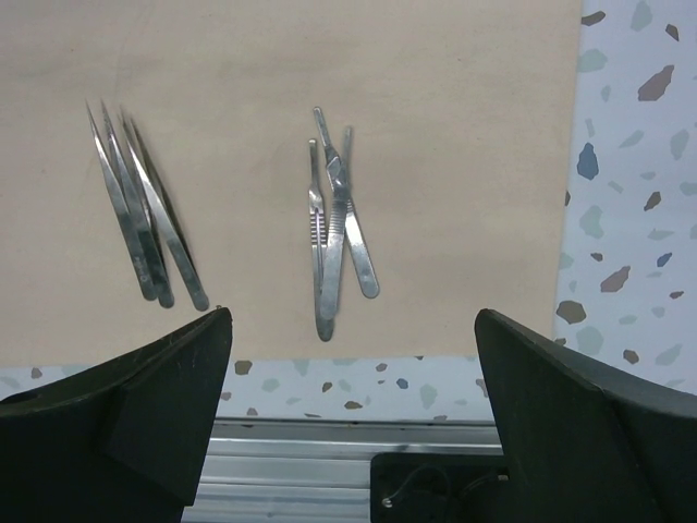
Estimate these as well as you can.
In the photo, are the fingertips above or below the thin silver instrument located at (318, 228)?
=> below
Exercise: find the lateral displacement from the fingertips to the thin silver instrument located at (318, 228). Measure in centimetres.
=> left 2.4 centimetres
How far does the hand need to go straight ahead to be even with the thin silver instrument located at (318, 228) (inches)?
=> approximately 4.5 inches
